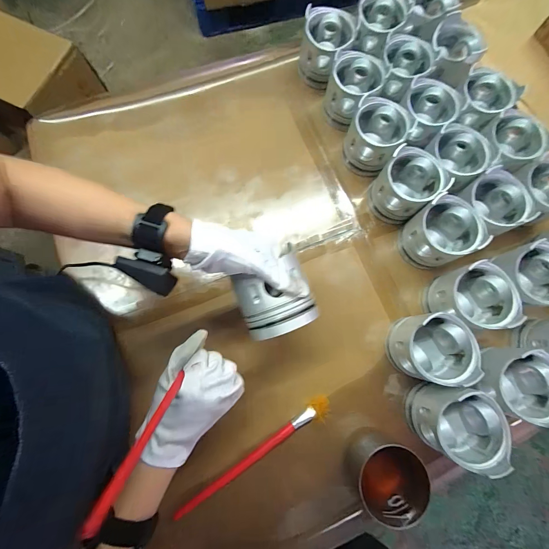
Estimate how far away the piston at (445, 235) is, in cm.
50.1
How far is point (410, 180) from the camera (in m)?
0.469
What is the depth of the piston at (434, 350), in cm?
45.1
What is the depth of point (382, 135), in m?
0.498
